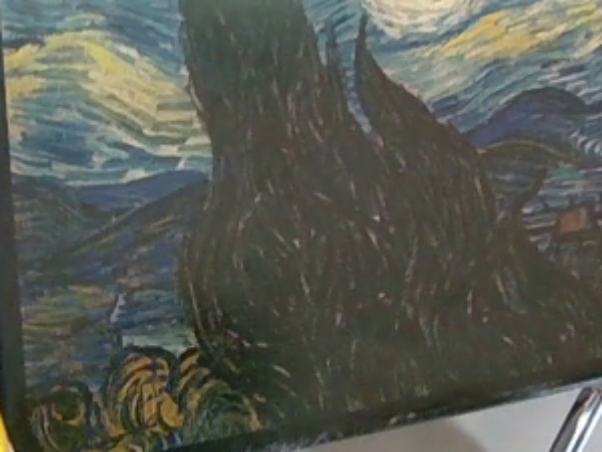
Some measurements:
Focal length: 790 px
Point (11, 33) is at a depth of 15.1 centimetres.
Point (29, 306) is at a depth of 14.6 centimetres.
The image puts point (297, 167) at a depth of 15.3 centimetres.
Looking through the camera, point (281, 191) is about 15.3 centimetres away.
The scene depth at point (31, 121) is 15.0 centimetres.
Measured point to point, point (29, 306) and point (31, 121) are 3.3 centimetres apart.
